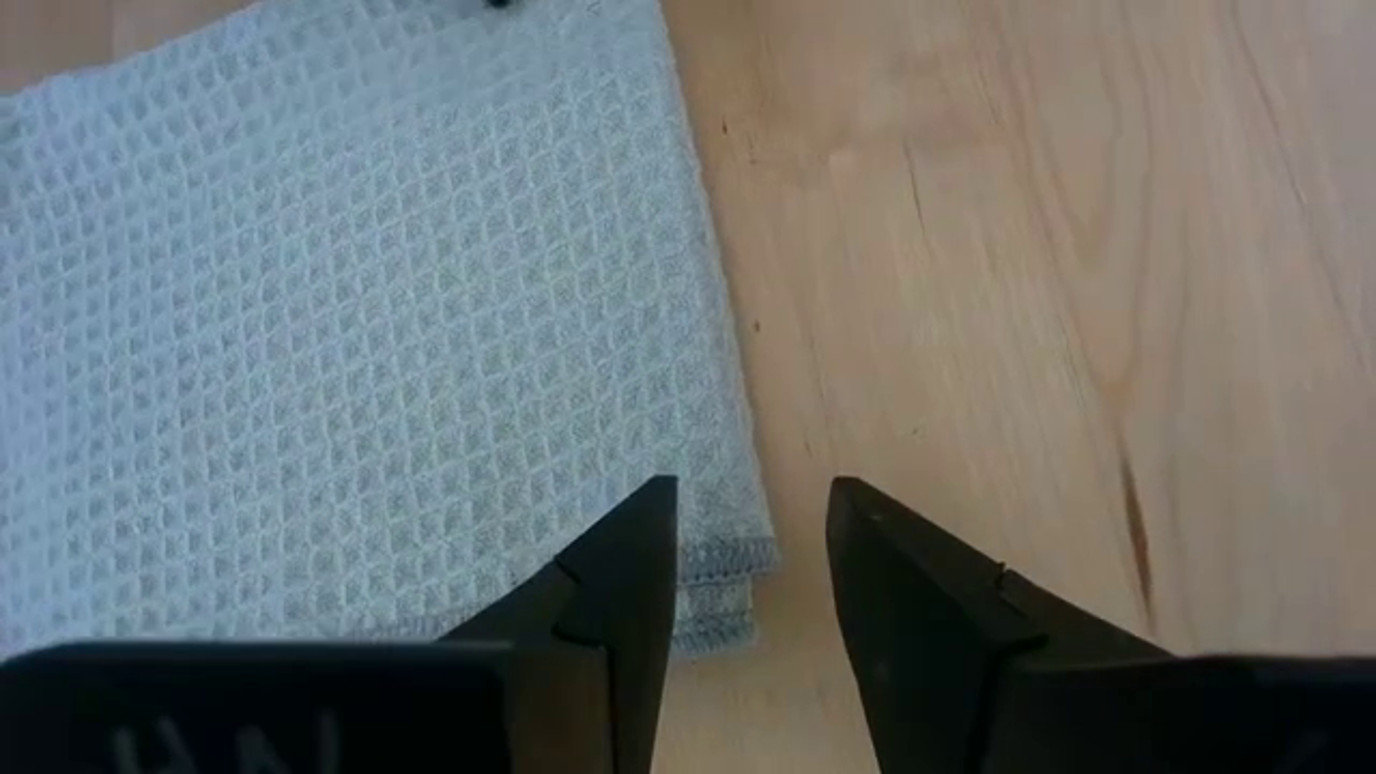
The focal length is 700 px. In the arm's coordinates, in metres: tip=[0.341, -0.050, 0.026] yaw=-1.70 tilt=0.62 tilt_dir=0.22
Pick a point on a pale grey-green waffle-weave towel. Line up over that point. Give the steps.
Pale grey-green waffle-weave towel: at (370, 345)
Spot straight below the gripper: (778, 522)
Offset right in the picture: about -0.092 m
Offset up in the picture: about 0.041 m
Picture right, in the arm's axes = (cos(yaw), sin(yaw)) = (cos(-1.70), sin(-1.70)) = (-0.129, -0.992)
Picture up, in the arm's axes = (-sin(yaw), cos(yaw)) = (0.992, -0.129)
Move = offset right * picture right + offset up * picture up = -0.092 * (-0.129, -0.992) + 0.041 * (0.992, -0.129) = (0.053, 0.086) m
New position = tip + move = (0.341, -0.050) + (0.053, 0.086) = (0.394, 0.036) m
Distance to move = sqrt(0.053^2 + 0.086^2) = 0.101 m
Lined up already (within 0.02 m)? 0.101 >= 0.02, so no
